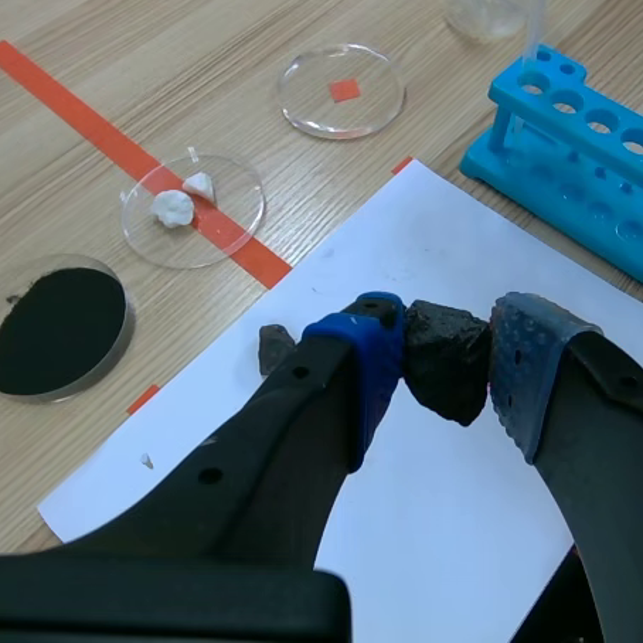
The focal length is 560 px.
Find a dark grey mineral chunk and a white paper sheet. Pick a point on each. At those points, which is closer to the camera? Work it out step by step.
Dark grey mineral chunk: at (446, 342), depth ≈ 13.8 cm
White paper sheet: at (446, 537), depth ≈ 26.8 cm
Comparison: 13.8 < 26.8
Closer: dark grey mineral chunk
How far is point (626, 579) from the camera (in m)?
0.092
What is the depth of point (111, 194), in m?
0.365
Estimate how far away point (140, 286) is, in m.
0.333
